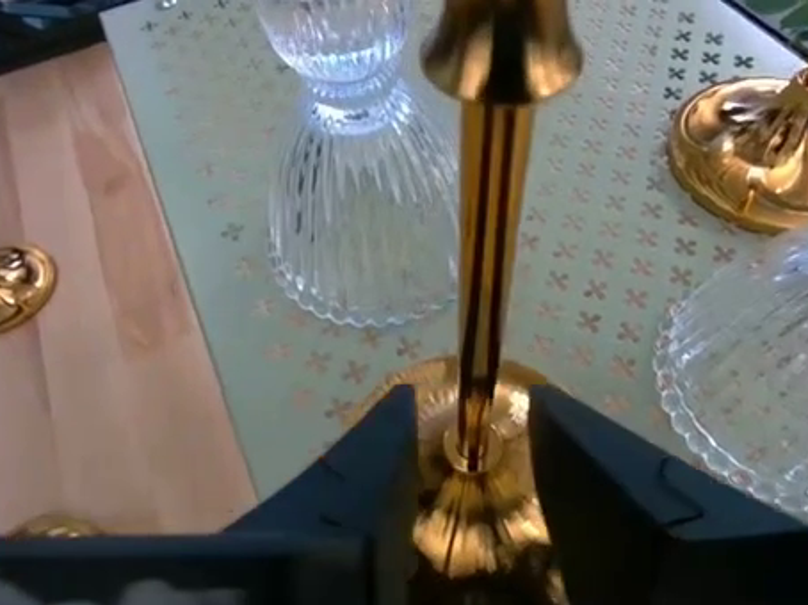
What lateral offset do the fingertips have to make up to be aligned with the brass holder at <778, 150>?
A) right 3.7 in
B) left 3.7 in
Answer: A) right 3.7 in
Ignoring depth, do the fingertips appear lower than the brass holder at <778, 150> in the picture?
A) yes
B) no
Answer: A) yes
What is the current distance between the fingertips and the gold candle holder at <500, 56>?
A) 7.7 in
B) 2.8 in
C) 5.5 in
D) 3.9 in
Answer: B) 2.8 in
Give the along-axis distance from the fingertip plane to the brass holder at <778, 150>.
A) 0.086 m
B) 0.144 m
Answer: A) 0.086 m
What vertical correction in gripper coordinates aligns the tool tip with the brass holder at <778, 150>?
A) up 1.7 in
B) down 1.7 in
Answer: A) up 1.7 in
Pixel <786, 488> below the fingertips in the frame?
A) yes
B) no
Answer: A) yes
